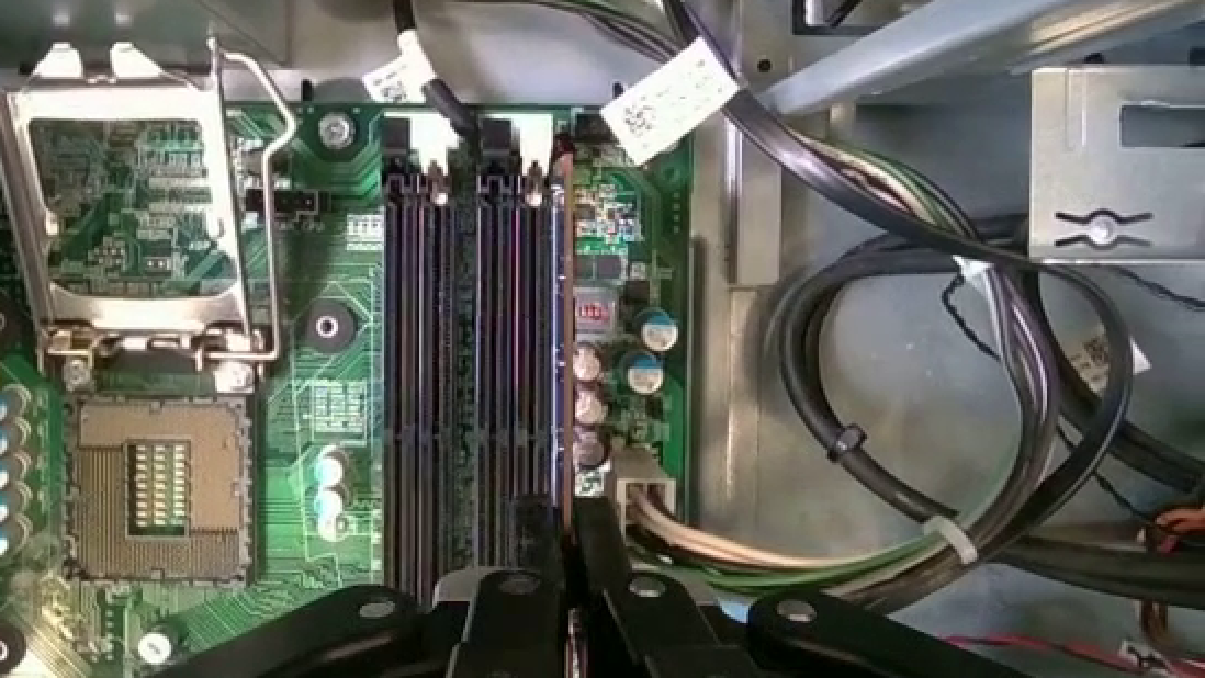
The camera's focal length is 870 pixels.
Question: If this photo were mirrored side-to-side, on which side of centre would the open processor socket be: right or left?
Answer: right

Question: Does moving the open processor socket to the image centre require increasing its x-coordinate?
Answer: yes

